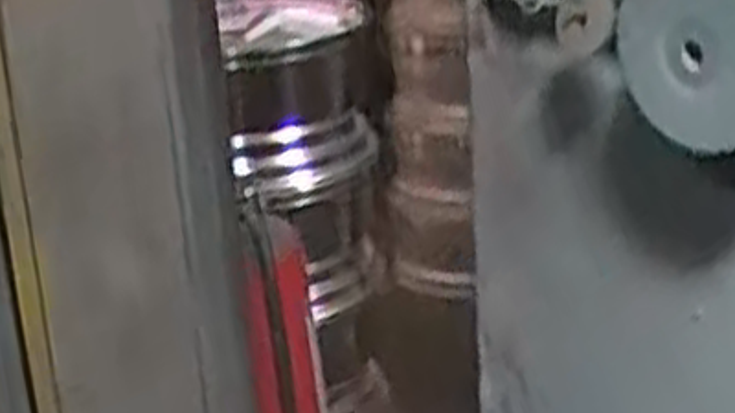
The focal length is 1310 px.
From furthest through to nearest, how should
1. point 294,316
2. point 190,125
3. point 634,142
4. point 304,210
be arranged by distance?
point 304,210, point 294,316, point 190,125, point 634,142

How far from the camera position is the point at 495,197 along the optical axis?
104.7 centimetres

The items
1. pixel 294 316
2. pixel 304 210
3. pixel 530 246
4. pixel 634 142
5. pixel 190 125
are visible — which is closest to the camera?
pixel 634 142

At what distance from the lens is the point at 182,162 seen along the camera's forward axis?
146.8cm

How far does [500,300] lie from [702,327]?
197 mm

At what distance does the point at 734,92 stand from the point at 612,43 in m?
0.10

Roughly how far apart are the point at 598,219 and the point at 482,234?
114mm

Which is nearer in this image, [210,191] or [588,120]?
[588,120]

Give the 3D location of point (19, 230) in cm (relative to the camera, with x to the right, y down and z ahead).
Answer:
(-40.6, 2.8, 151.1)

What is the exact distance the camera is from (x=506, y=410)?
43.14 inches

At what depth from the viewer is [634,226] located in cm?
92.9

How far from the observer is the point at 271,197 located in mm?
1894

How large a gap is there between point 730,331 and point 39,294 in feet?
3.19

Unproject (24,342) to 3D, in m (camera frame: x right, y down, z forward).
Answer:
(-0.438, 0.174, 1.655)

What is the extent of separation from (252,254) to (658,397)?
72.4 cm

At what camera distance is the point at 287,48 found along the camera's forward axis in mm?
1940

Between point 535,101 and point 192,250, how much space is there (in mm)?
757

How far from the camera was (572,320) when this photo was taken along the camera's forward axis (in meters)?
1.02

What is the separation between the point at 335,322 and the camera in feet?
6.81

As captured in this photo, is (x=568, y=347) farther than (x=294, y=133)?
No

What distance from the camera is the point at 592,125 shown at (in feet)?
3.08

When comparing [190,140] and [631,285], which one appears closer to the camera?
[631,285]

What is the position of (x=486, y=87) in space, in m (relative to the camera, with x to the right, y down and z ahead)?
(0.092, -0.093, 1.032)
